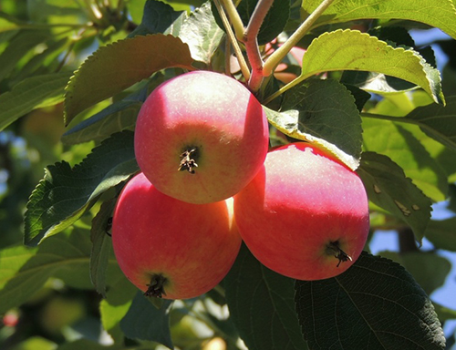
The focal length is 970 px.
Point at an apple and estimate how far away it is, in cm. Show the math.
Position in the image: (304, 213)
Endpoints: (267, 155), (342, 272)
Size in pixels = sqrt((342 - 267)^2 + (272 - 155)^2) = 139 px
Physical size ≈ 5.1 cm
Distance from the camera = focal length * physical size / size in pixels = 970 * 5.1 / 139 = 35.6 cm
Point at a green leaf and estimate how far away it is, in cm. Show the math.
Position in the image: (368, 60)
Endpoints: (308, 47), (440, 77)
Size in pixels = sqrt((440 - 308)^2 + (77 - 47)^2) = 135 px
Physical size ≈ 5.0 cm
Distance from the camera = focal length * physical size / size in pixels = 970 * 5.0 / 135 = 35.9 cm
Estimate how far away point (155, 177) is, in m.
0.343
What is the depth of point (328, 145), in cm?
35.6
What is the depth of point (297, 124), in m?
0.370
